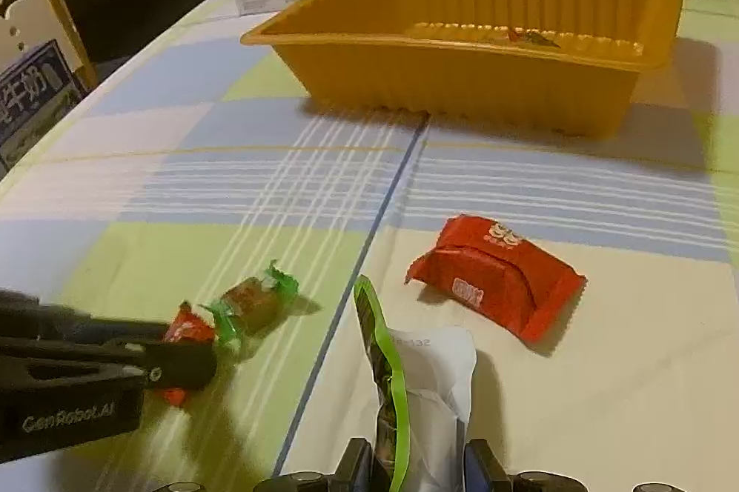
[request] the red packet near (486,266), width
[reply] 3.5 centimetres
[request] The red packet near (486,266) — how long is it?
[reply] 5.7 centimetres
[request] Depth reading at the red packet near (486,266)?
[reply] 21.5 centimetres
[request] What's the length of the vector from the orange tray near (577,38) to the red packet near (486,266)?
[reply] 29.8 centimetres
